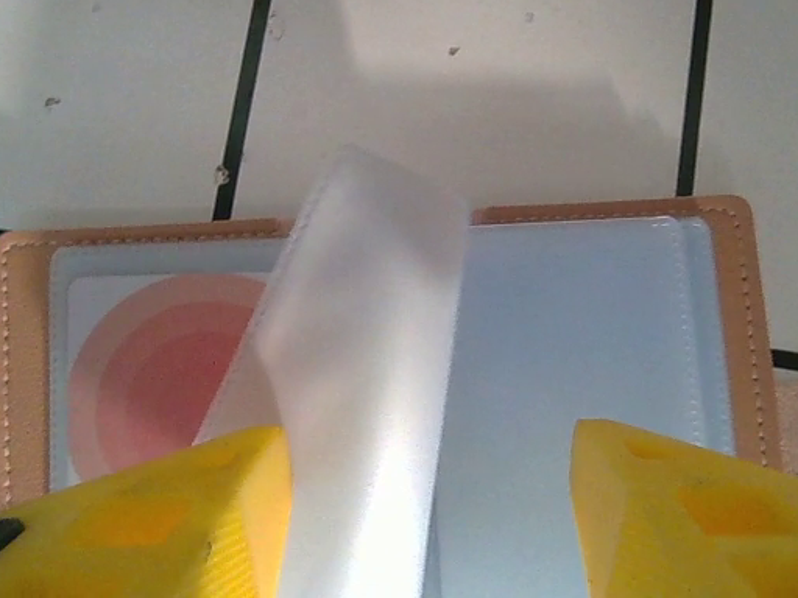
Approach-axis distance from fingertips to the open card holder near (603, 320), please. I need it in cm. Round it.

Approx. 4 centimetres.

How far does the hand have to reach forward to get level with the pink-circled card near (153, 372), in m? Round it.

About 0.03 metres along the axis.

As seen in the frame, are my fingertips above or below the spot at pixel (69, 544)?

The fingertips appear above the spot at pixel (69, 544) in the frame.

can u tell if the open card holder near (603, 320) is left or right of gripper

Hmm, right.

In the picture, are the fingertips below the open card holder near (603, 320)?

Yes.

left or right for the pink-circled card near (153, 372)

Left, that's it.

